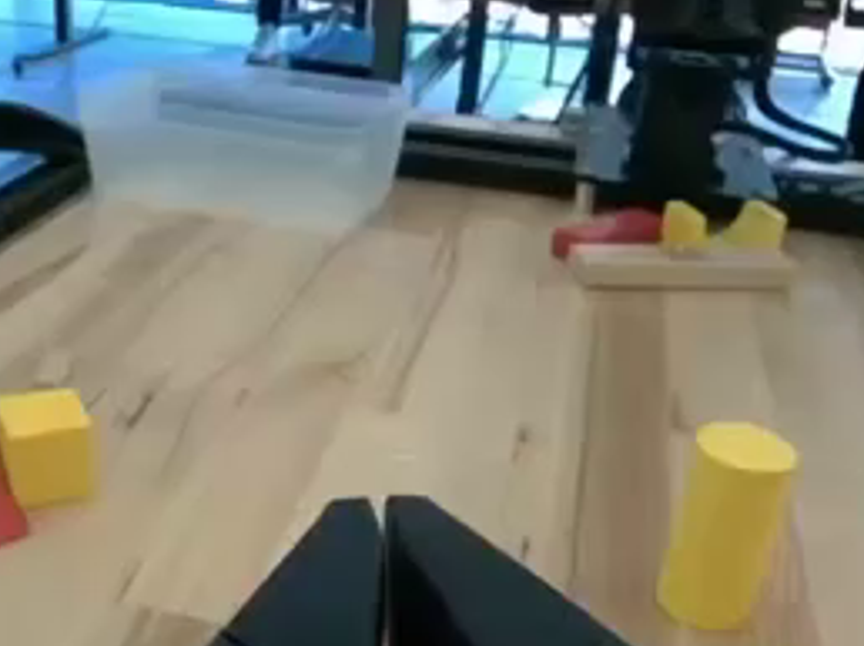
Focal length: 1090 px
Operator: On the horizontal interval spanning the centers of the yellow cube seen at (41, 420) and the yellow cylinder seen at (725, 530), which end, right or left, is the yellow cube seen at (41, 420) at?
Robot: left
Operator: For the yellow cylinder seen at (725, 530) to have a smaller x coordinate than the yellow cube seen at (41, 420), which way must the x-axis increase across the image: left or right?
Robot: left
